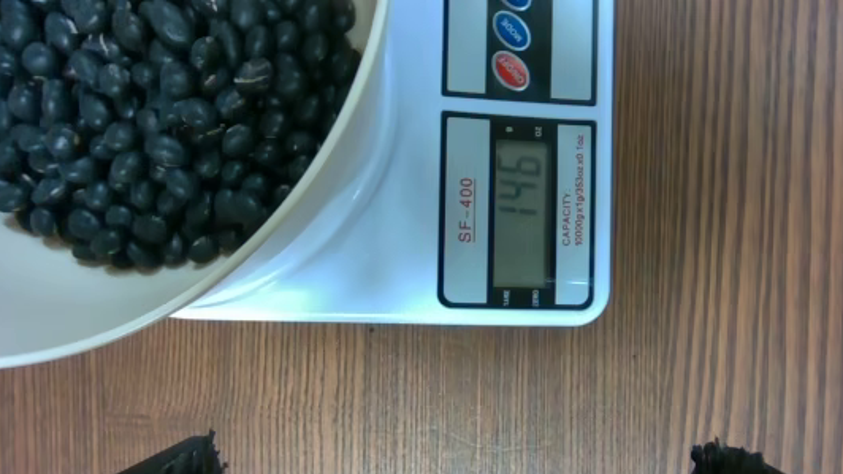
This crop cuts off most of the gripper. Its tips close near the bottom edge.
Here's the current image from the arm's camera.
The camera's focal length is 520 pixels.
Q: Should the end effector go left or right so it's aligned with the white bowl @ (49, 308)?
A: That's left.
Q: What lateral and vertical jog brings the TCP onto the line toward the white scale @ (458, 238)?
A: Slide 0.2 inches to the left and 0.3 inches up.
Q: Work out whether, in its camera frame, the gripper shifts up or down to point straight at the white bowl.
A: The gripper should go up.
